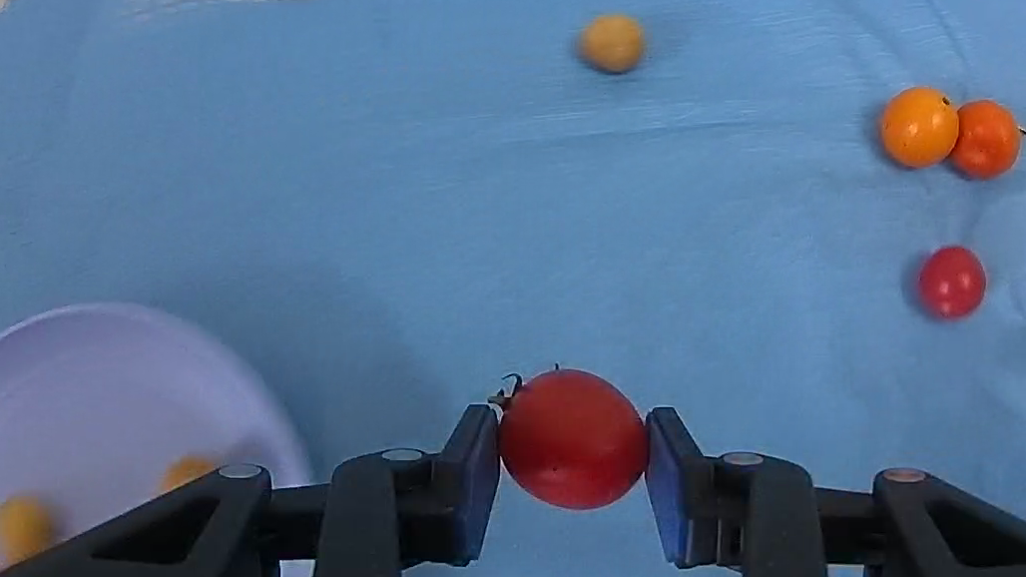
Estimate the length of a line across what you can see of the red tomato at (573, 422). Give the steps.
True span ≈ 2.7 cm
Edges: (573, 369), (573, 508)
Span in pixels = 508 - 369 = 139 px
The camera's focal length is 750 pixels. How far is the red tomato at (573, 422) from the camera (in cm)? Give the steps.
Depth = focal length * true span / span in pixels = 750 * 2.7 / 139 = 14.6 cm
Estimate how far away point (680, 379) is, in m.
0.269
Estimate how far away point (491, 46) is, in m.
0.338
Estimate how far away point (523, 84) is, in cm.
32.8
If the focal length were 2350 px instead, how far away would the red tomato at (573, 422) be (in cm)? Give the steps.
Depth = focal length * true span / span in pixels = 2350 * 2.7 / 139 = 45.6 cm
